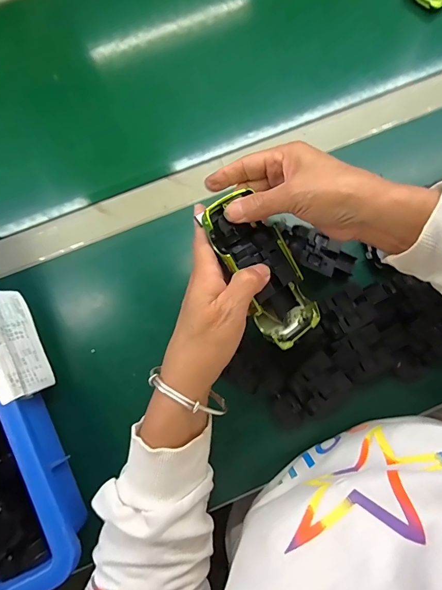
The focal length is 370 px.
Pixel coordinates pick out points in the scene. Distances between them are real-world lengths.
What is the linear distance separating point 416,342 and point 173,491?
0.263m

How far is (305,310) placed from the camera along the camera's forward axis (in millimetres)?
331

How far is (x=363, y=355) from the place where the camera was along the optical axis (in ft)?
1.192

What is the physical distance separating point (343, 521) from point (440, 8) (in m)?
0.571

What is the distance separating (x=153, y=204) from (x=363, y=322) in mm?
258

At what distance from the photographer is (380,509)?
237 mm

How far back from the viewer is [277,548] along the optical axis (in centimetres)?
24.8

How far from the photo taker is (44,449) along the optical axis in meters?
0.342

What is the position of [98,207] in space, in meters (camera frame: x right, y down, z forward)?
(-0.136, -0.101, 0.427)

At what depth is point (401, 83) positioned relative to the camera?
0.425m

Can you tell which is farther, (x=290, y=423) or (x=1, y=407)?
(x=290, y=423)

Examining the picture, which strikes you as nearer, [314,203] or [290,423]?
[314,203]

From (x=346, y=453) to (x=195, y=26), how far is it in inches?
20.40

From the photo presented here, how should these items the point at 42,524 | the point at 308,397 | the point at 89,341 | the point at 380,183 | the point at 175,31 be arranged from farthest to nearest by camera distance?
1. the point at 175,31
2. the point at 89,341
3. the point at 308,397
4. the point at 42,524
5. the point at 380,183

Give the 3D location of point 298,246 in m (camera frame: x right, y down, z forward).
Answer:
(0.081, -0.052, 0.382)

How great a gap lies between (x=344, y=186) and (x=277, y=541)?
9.58 inches

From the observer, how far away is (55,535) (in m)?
0.312

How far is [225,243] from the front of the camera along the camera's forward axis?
31.4cm

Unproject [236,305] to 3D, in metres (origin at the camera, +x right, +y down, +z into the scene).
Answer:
(0.012, 0.007, 0.269)

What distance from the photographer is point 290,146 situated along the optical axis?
286 millimetres

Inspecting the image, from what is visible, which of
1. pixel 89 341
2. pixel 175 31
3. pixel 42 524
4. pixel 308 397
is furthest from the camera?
pixel 175 31

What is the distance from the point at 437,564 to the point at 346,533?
57 millimetres

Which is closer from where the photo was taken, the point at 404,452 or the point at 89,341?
the point at 404,452
